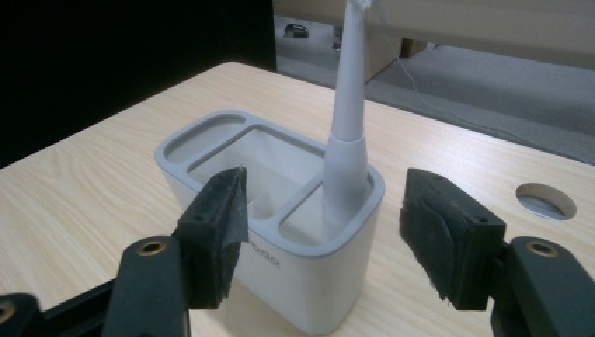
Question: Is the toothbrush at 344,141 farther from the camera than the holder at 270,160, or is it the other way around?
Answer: the holder

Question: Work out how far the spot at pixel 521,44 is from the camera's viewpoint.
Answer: 1.32 meters

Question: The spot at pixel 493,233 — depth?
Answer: 0.07 meters

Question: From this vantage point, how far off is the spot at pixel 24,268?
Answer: 0.28 meters

